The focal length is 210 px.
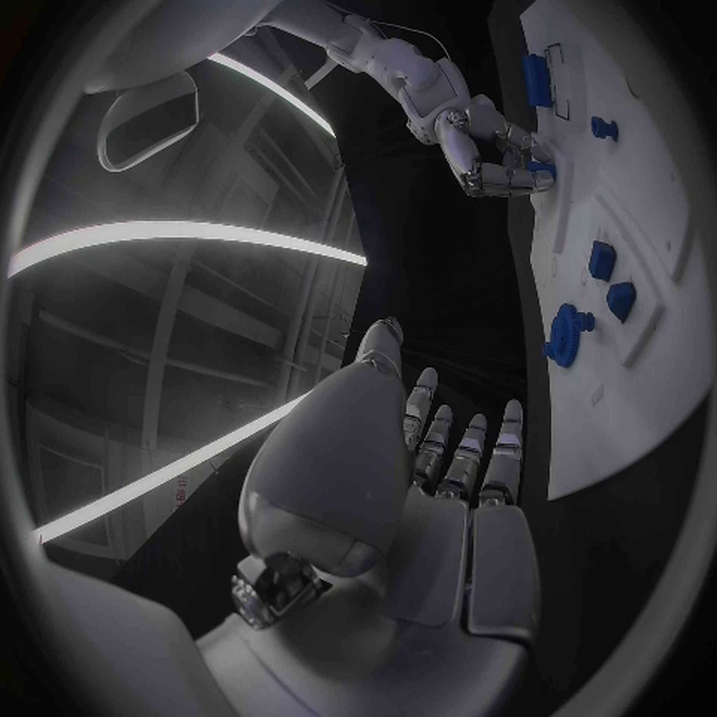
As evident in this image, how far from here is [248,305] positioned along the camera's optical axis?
2.056m

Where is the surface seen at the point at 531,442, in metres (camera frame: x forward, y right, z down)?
(0.253, 0.279, 0.110)

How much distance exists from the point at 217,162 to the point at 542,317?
9.426 feet

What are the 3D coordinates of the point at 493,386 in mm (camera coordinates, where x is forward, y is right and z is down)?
(899, 671, 107)

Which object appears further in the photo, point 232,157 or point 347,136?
point 232,157

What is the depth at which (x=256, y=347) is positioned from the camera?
2219 mm

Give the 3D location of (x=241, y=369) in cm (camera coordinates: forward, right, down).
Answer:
(212.2, -140.0, 9.3)

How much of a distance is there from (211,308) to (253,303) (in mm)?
491

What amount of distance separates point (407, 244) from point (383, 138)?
2.099 feet

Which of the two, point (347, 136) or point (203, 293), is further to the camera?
point (203, 293)

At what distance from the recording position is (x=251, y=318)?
206.2cm

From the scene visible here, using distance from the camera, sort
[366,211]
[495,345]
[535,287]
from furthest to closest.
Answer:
[366,211], [495,345], [535,287]

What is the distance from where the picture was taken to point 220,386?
2.006 m

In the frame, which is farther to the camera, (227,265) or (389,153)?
(227,265)

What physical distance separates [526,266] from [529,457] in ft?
1.069

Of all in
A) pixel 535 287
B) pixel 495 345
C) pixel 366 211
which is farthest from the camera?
pixel 366 211

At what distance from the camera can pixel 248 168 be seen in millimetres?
1810

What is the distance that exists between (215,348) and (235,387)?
46.2 cm

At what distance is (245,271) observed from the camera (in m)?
1.967

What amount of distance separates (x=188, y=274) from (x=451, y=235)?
2.325 metres

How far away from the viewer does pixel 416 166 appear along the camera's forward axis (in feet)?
3.298

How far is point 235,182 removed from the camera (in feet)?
5.721

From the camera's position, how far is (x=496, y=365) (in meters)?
0.957
